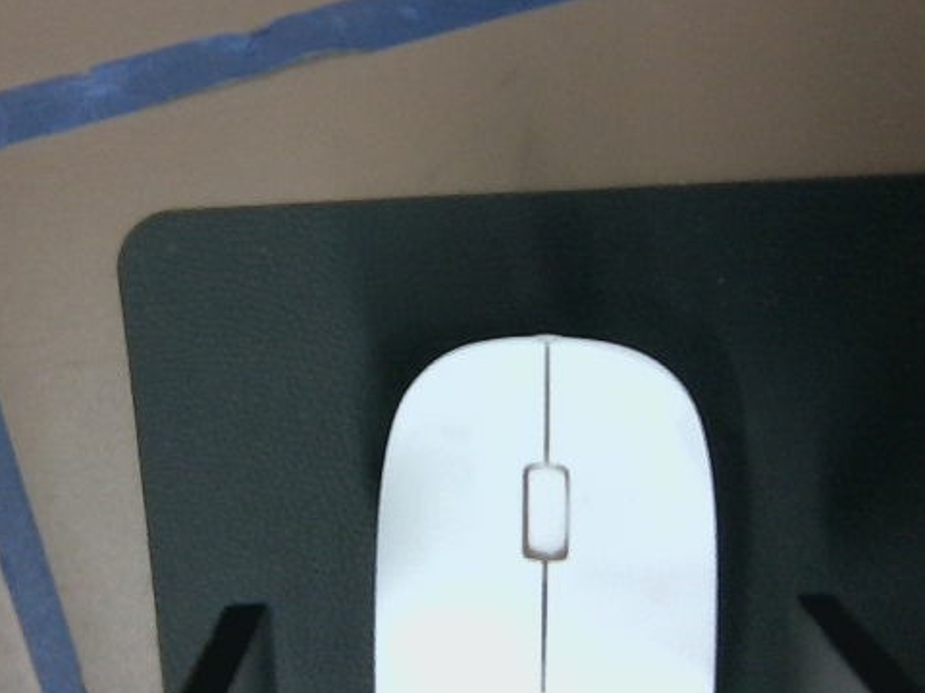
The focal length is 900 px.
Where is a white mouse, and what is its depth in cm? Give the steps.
Position in the image: (546, 624)
Opposite edges: (378, 550), (715, 550)
Apparent span = 715 − 378 = 337 px
Real span ≈ 5.7 cm
Depth = focal length × real span / apparent span = 900 × 5.7 / 337 = 15.2 cm
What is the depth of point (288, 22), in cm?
16.2
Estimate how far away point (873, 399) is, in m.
0.164
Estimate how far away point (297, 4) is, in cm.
16.2
